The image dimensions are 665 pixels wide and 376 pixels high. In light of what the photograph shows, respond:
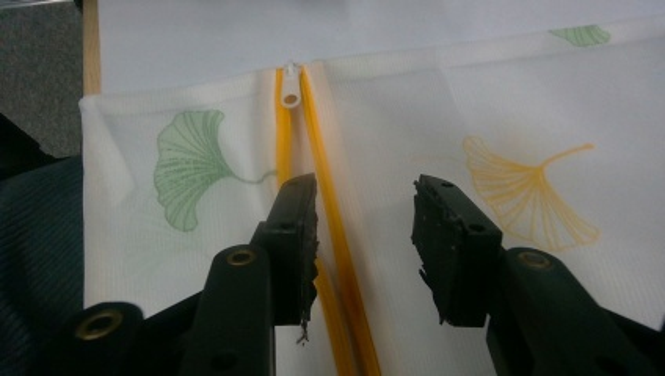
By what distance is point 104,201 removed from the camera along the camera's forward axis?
0.139m

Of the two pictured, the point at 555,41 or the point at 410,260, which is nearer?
the point at 410,260

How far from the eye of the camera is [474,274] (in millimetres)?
72

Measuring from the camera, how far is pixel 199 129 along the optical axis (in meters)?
0.150

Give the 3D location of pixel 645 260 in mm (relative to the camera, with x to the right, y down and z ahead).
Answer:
(127, 30, 138)

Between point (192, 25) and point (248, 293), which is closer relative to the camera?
point (248, 293)

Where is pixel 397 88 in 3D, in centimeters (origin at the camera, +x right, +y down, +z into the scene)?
(3.1, -4.7, 16.2)

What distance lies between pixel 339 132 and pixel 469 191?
6.2cm

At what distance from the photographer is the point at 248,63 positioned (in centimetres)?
16.4

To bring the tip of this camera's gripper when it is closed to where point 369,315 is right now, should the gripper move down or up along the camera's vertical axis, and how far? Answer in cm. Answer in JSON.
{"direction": "down", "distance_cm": 4.2}

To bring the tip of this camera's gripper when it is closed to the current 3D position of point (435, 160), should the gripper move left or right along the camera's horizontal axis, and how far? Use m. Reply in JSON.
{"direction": "right", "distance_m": 0.036}

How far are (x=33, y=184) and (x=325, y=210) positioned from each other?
203 mm

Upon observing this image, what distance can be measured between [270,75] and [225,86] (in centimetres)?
2.2

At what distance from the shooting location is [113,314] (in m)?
0.059

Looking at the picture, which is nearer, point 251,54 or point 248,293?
point 248,293

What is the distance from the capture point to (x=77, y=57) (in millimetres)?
968

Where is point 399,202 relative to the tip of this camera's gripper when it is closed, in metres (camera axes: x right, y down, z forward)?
(0.019, 0.000, 0.030)

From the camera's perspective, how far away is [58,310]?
186 mm

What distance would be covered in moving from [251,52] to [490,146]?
121 mm

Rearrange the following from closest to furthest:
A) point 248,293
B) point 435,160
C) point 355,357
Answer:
point 248,293, point 355,357, point 435,160

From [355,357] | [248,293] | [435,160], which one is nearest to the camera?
[248,293]

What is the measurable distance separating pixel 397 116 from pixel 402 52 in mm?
36

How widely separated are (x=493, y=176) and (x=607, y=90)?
77 mm

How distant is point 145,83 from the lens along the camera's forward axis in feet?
0.519

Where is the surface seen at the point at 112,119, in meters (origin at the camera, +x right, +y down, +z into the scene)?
(-0.098, -0.030, 0.150)

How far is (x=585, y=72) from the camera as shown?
0.166 metres

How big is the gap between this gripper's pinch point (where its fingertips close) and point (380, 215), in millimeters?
30
